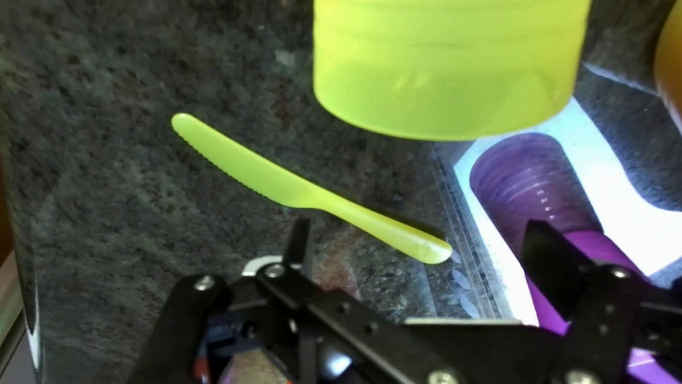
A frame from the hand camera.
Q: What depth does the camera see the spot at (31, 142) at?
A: around 0.173 metres
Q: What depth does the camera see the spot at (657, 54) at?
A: around 0.157 metres
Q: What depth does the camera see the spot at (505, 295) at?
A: around 0.293 metres
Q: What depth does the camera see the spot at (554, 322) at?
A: around 0.217 metres
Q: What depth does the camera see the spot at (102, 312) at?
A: around 0.272 metres
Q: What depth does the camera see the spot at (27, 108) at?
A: around 0.162 metres
